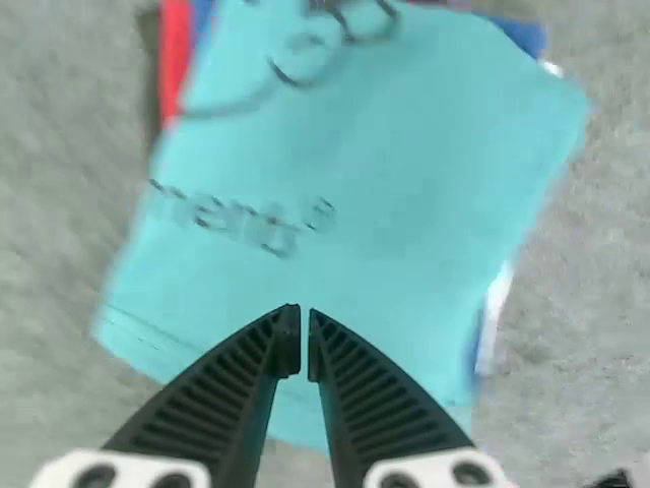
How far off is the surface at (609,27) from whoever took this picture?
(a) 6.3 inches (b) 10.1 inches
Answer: (b)
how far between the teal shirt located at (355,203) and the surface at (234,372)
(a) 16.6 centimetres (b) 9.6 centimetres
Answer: (b)
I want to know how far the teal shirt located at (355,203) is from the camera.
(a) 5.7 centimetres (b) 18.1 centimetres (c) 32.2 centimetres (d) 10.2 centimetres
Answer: (b)
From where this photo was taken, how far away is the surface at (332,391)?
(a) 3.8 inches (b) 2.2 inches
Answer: (a)
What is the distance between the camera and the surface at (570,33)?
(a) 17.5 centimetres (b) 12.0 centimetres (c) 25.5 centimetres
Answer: (c)
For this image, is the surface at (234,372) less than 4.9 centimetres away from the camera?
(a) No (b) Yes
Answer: (a)
